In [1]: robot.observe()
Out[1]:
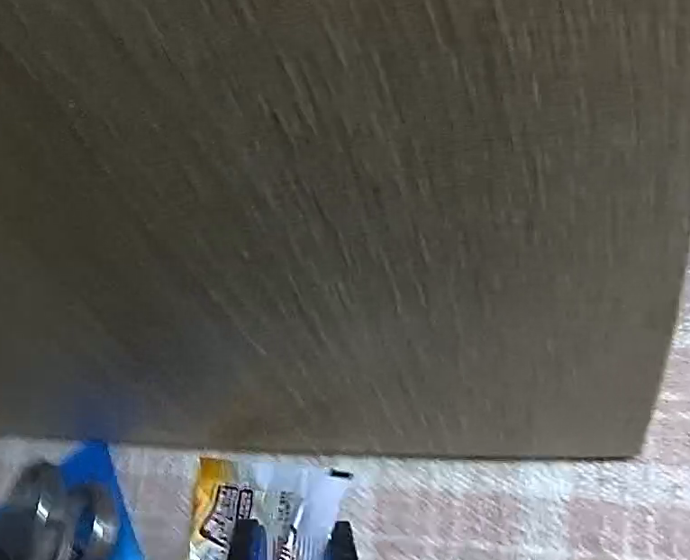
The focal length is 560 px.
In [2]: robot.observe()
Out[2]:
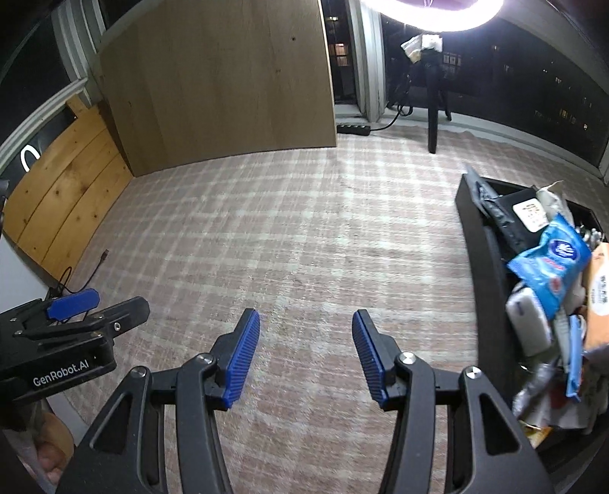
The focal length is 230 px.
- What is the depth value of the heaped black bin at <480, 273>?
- Approximately 0.179 m
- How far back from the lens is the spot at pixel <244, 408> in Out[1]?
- Approximately 0.134 m
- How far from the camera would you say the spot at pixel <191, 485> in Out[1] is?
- Approximately 0.152 m
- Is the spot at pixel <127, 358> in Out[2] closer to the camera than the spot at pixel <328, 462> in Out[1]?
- No
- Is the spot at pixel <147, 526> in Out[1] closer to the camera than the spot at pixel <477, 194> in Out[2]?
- Yes
